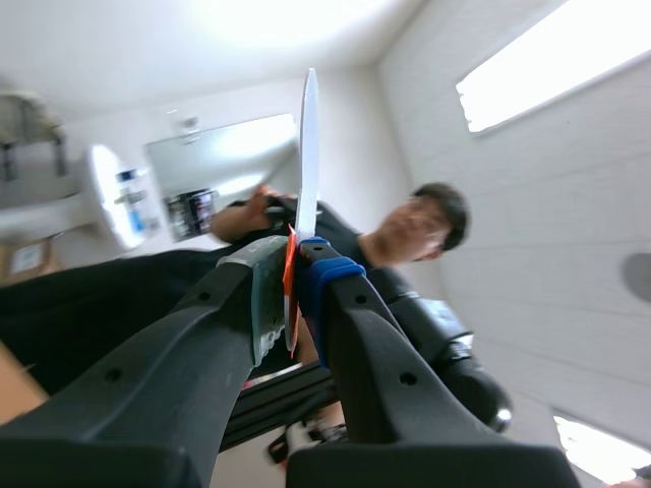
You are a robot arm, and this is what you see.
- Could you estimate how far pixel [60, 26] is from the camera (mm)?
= 1479
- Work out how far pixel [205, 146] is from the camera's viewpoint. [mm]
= 2503
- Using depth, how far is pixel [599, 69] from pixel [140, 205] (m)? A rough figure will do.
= 2.27
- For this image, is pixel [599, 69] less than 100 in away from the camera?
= Yes
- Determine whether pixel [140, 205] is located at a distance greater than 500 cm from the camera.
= No
